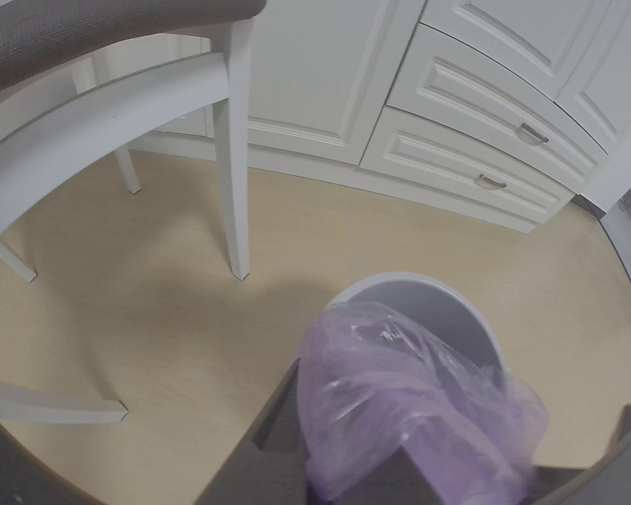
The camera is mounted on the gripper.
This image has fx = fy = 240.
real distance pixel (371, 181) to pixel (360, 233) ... 17.0 centimetres.
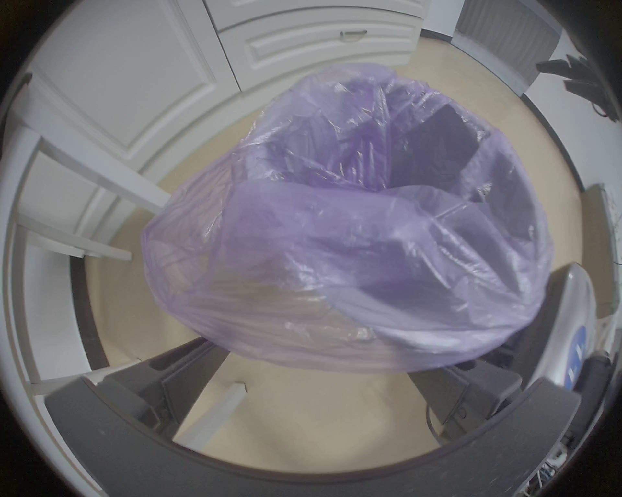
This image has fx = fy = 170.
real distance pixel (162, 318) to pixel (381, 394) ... 53.0 centimetres.
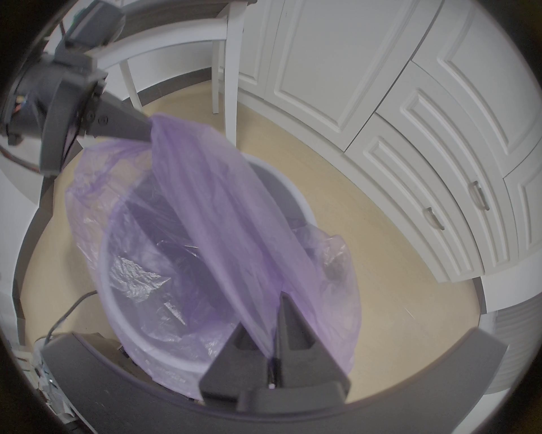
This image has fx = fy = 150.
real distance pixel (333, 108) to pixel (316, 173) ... 22.9 centimetres.
